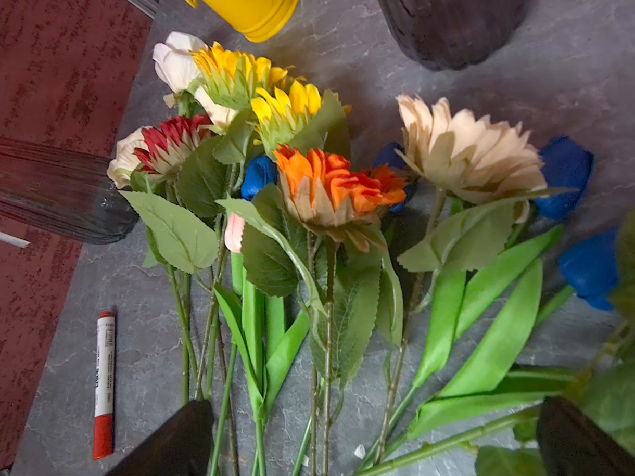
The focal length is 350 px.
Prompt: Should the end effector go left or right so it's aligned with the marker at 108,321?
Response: left

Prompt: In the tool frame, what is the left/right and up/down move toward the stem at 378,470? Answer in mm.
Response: right by 4, then down by 114

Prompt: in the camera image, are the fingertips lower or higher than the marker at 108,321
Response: Lower.

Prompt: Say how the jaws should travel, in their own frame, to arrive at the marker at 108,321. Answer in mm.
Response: left by 311, then down by 193, then forward by 254

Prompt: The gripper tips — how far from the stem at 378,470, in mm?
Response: 126

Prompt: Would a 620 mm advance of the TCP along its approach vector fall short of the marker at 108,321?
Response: No.

